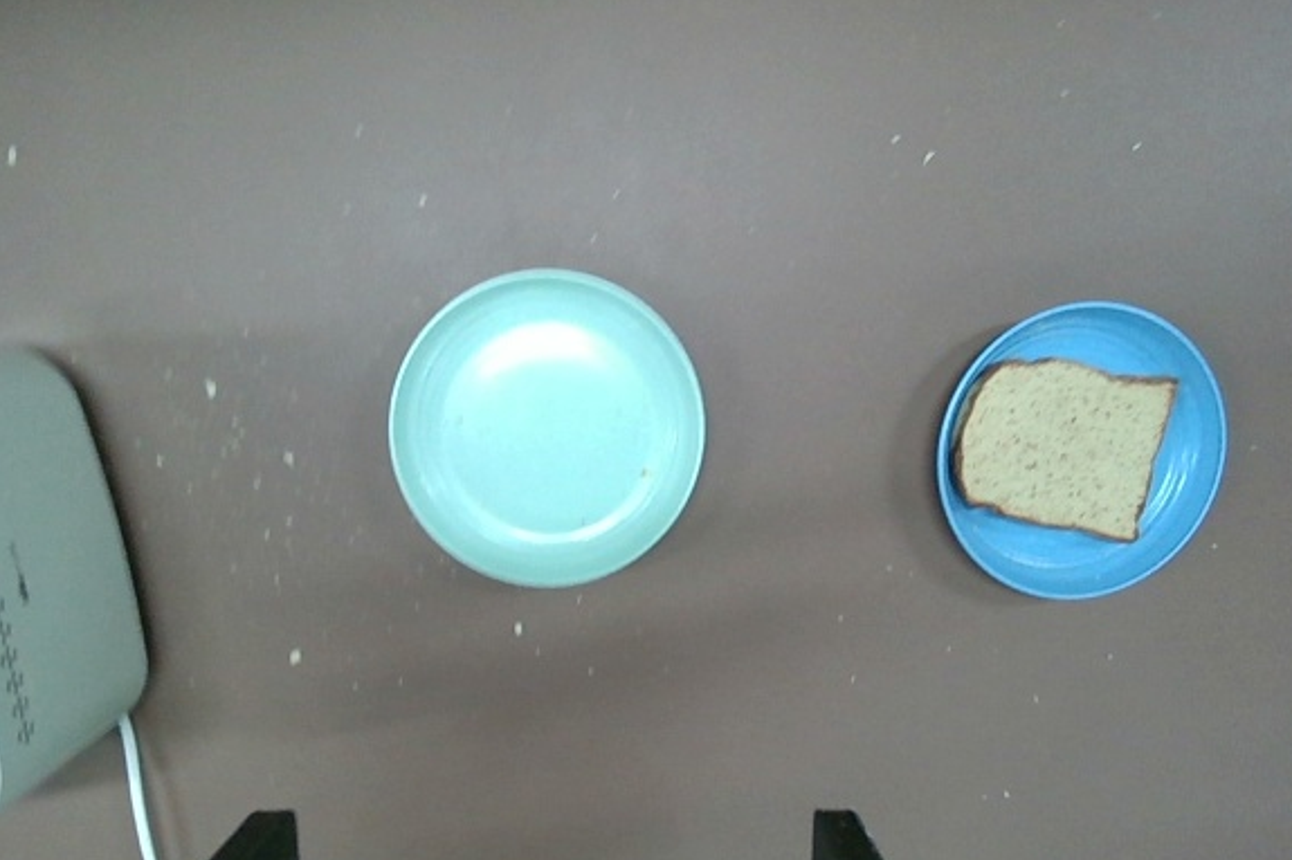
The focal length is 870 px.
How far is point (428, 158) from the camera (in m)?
0.54
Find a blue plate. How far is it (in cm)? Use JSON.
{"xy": [1189, 522], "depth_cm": 58.1}
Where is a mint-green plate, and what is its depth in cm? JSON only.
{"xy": [549, 427], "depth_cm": 56.7}
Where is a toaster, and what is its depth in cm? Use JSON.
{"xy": [14, 560], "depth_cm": 44.0}
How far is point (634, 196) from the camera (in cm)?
55.3
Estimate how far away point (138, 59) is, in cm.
52.2
